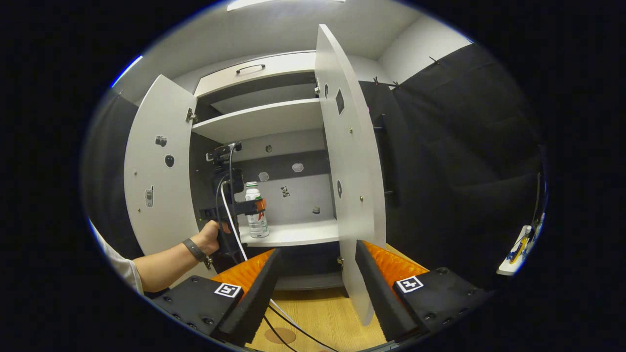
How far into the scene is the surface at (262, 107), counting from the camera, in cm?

44.3 centimeters

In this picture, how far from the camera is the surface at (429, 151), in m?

0.802 meters

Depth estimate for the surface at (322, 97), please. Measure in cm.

41.2 centimeters

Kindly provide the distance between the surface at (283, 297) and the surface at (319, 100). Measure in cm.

91.5 centimeters

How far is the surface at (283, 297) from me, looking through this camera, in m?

0.494 meters

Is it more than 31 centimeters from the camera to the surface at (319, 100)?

yes

